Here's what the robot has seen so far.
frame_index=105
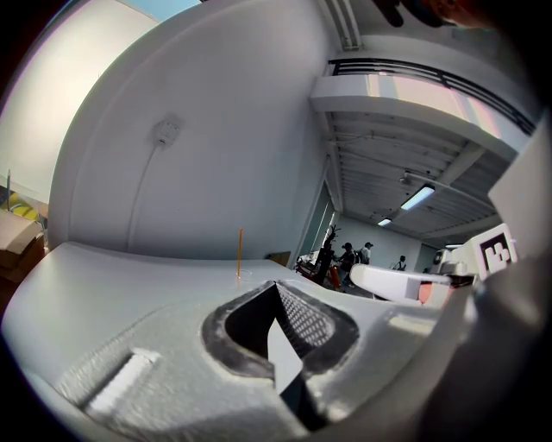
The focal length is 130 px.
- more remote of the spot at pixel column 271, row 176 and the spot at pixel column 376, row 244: the spot at pixel column 376, row 244
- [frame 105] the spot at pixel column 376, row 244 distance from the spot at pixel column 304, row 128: 458.5 centimetres
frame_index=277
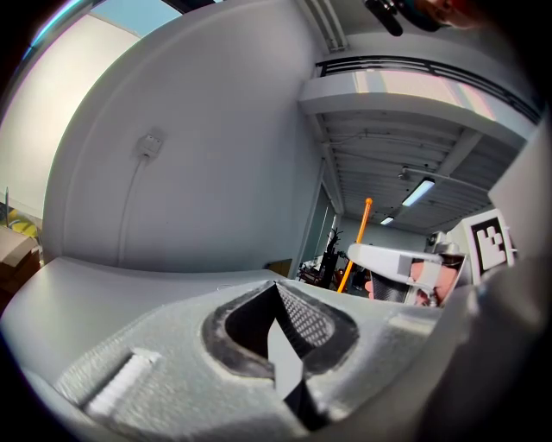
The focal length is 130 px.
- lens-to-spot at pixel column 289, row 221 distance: 146.3 centimetres
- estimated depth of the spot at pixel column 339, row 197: 336.0 centimetres
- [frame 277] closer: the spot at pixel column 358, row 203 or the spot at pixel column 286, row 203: the spot at pixel column 286, row 203
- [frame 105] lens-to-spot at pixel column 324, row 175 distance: 201.4 centimetres
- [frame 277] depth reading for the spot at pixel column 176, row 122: 42.0 centimetres
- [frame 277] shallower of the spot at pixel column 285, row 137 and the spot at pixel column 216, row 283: the spot at pixel column 216, row 283
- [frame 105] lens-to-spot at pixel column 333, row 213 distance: 440.8 centimetres
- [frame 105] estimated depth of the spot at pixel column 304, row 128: 116.2 centimetres
